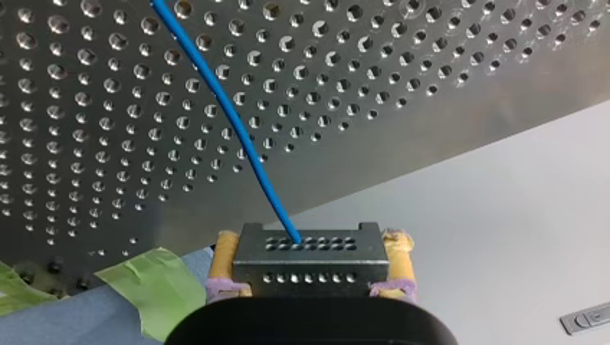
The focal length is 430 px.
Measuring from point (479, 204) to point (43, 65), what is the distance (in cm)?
66.7

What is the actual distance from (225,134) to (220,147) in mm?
13

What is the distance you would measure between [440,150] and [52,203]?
0.924 feet

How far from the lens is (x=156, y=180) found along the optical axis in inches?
11.89

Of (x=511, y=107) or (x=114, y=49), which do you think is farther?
(x=511, y=107)

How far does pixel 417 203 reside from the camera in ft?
2.501

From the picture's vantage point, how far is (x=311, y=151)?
30.2 cm

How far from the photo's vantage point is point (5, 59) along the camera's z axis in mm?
227

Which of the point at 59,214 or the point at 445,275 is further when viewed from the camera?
the point at 445,275

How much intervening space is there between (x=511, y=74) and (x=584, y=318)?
518 mm

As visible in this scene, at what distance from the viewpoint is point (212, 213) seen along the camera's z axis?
334 millimetres

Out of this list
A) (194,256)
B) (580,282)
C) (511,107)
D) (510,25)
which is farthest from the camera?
(580,282)

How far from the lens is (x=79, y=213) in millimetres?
315

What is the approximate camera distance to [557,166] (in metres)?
0.711

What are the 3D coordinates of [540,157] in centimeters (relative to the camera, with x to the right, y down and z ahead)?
(39.0, -4.6, 72.7)

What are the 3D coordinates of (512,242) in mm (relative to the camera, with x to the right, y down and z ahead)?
(332, 93, 700)

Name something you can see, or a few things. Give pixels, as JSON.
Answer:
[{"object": "cable", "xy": [230, 115]}, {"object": "metal connector", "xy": [310, 263]}]

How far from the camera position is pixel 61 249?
1.118 feet
